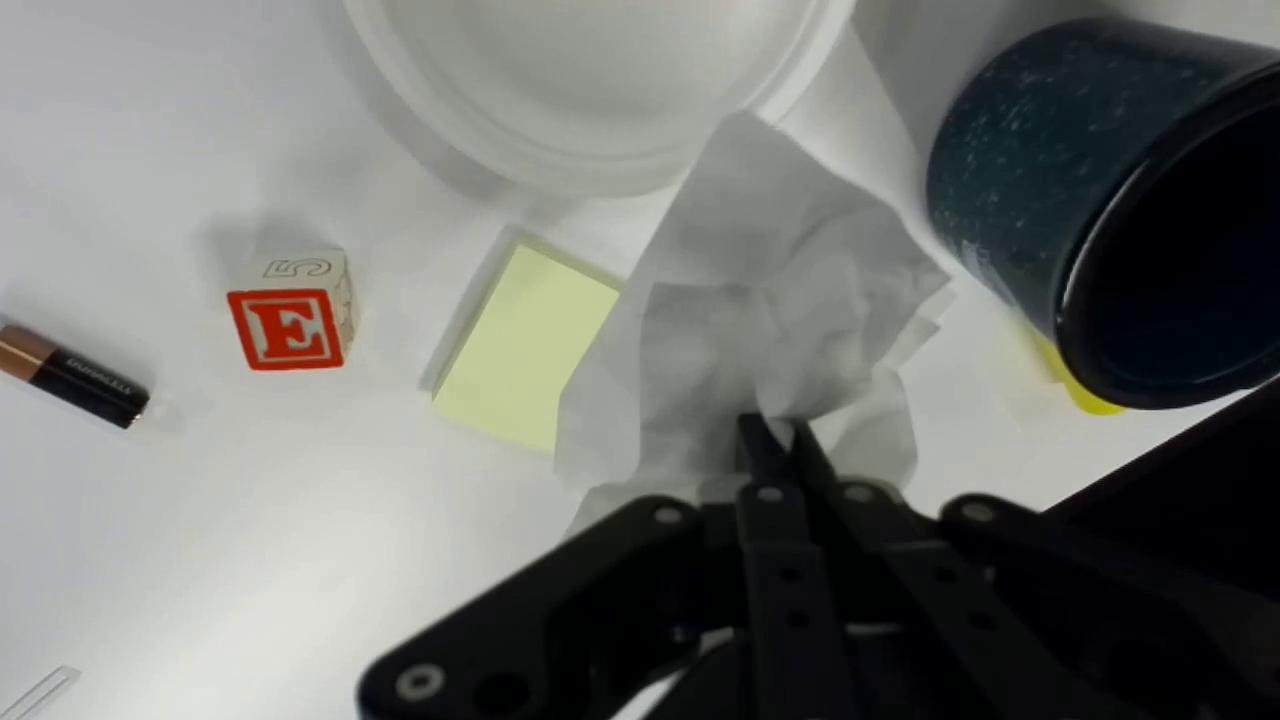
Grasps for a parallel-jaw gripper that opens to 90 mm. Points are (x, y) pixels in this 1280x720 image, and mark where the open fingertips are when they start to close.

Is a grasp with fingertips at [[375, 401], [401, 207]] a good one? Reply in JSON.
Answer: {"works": false, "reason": "slips"}

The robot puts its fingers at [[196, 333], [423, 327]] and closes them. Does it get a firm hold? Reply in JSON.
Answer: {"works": true}

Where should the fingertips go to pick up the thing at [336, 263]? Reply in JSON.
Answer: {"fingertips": [[222, 298], [384, 292]]}

